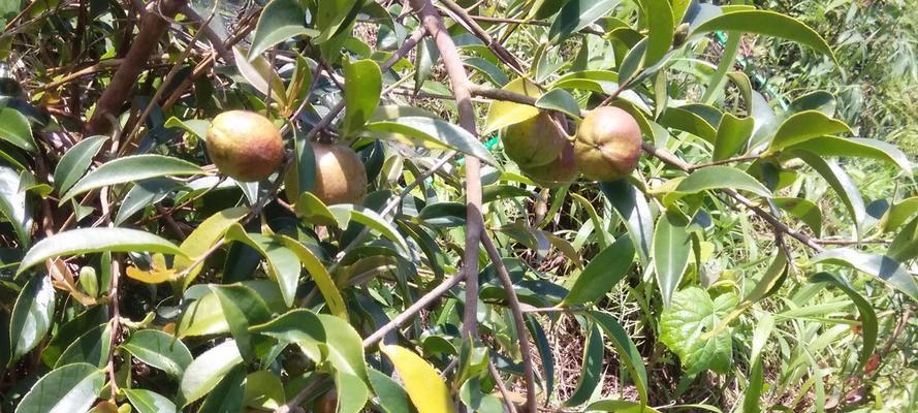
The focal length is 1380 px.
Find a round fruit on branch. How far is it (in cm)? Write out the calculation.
Pixel: (245, 146)
Edges: (211, 126), (280, 165)
Apparent size = √((280 − 211)² + (165 − 126)²) = 79 px
True size ≈ 4.0 cm
Distance from the camera = focal length × true size / apparent size = 1380 × 4.0 / 79 = 69.9 cm
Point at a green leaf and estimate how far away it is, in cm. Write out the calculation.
Pixel: (95, 244)
Edges: (29, 250), (173, 244)
Apparent size = √((173 − 29)² + (250 − 244)²) = 144 px
True size ≈ 6.9 cm
Distance from the camera = focal length × true size / apparent size = 1380 × 6.9 / 144 = 66.1 cm
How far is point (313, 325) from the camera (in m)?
0.647
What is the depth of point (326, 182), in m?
0.718
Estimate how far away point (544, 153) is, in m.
0.738
